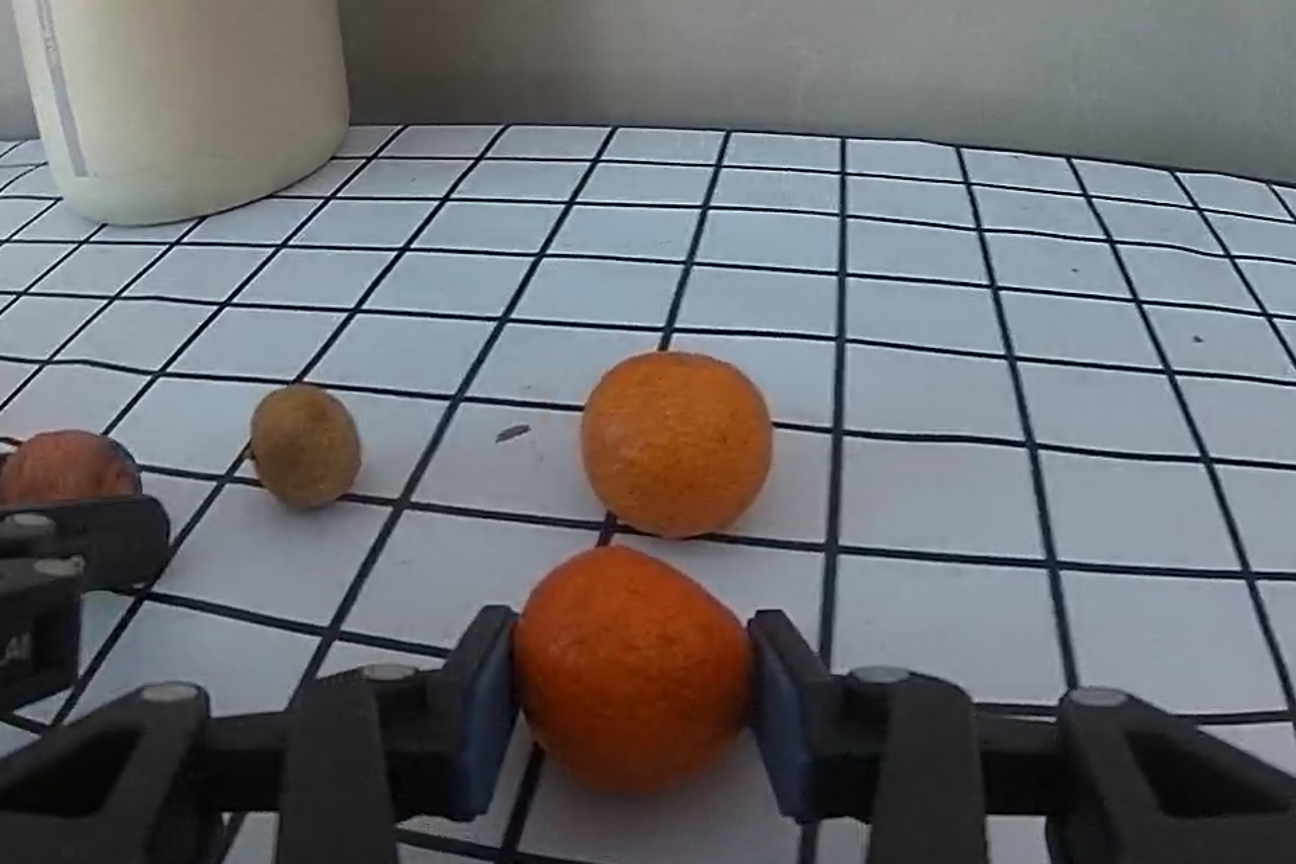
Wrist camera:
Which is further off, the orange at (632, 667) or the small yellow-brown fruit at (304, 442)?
The small yellow-brown fruit
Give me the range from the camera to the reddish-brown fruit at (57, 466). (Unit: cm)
18.4 centimetres
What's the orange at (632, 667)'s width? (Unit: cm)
3.2 centimetres
